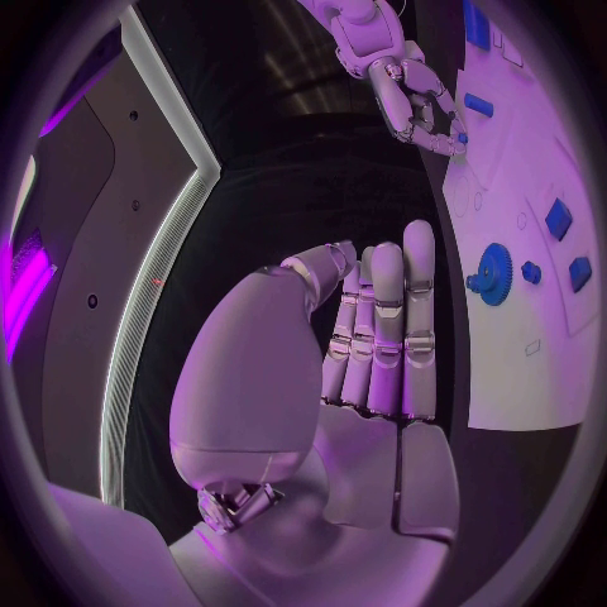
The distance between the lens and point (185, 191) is 1102 millimeters.
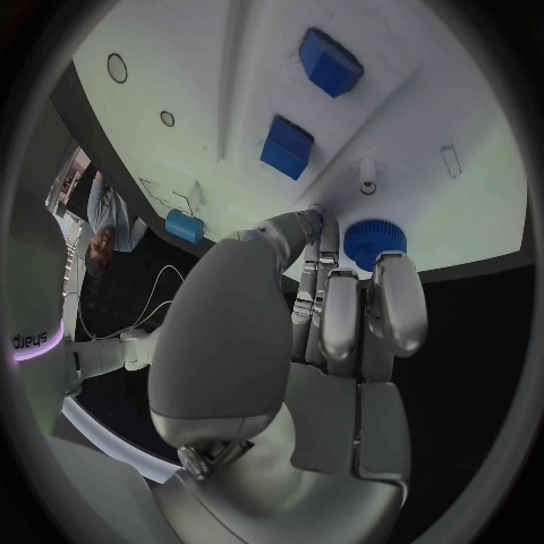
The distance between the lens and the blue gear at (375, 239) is 106 millimeters.
